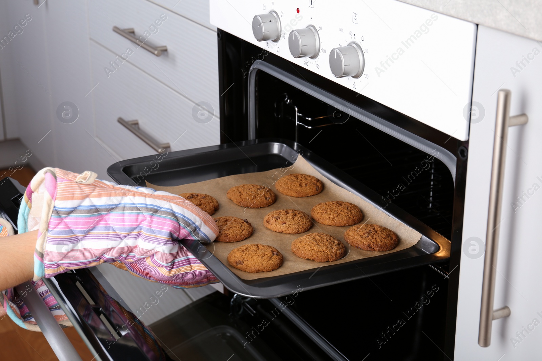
### Find the distance between point (x=185, y=131) and the camera.
About 1.75 meters

### Which object, the baking paper near (x=296, y=204) or the cookie near (x=255, y=258), has more distance to the camera?
The baking paper

### Estimate the distance that separates the oven mitt near (x=113, y=228) and the oven door seal near (x=344, y=108).
About 0.38 meters

### Would you say the oven mitt near (x=113, y=228) is behind the black baking tray near (x=270, y=160), depth-wise, from the camera's view?
No

